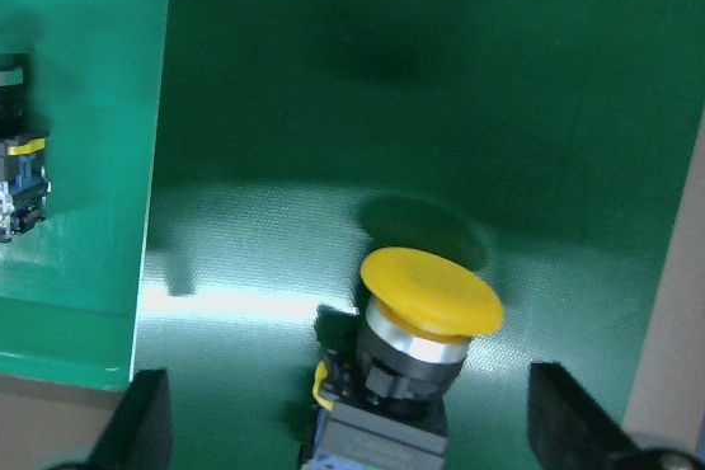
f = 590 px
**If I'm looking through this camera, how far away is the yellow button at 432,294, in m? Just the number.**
0.153

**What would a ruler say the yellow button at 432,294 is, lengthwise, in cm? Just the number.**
3.9

